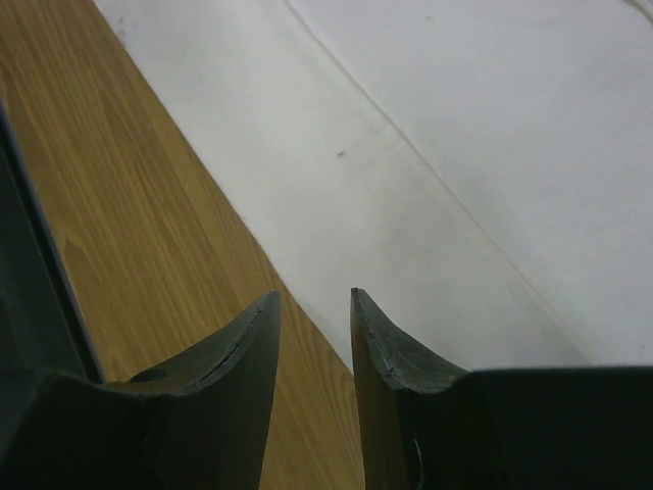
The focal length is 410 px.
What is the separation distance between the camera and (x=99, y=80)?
0.320 m

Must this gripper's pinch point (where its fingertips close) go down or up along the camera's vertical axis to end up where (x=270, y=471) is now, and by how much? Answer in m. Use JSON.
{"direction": "down", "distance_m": 0.124}

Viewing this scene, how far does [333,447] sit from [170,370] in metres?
0.193

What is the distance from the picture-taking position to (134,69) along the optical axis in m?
0.304

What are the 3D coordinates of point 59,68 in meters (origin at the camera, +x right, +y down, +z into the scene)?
(-0.229, -0.153, 0.340)

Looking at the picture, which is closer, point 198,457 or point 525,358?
point 198,457

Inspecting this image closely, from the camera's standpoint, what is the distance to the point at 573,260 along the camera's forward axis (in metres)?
0.191

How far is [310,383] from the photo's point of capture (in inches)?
9.72

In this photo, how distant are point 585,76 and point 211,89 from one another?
0.220 m

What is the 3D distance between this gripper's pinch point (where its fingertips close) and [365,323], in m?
0.045

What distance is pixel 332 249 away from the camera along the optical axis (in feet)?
0.786

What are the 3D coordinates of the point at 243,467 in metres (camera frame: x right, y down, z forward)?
(-0.018, 0.046, 0.084)

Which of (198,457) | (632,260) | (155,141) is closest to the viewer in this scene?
(198,457)

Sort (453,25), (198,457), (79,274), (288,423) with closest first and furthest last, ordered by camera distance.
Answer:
(198,457) → (453,25) → (288,423) → (79,274)

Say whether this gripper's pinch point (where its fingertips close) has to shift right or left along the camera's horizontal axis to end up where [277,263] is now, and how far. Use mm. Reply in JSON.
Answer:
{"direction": "left", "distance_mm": 27}

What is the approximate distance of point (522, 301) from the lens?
0.656 ft

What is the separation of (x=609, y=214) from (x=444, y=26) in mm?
127

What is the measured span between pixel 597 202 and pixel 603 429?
0.192 meters

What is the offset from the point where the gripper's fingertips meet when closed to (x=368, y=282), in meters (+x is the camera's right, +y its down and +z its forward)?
(0.028, 0.000, 0.082)

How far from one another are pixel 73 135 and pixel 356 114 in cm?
25.0

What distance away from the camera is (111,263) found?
31.6 centimetres

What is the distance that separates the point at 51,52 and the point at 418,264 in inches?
14.19

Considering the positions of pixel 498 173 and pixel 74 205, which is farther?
pixel 74 205

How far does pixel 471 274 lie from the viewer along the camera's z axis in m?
0.209

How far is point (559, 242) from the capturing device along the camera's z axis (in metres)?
0.193

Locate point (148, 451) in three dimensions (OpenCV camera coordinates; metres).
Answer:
(-0.022, 0.025, 0.049)
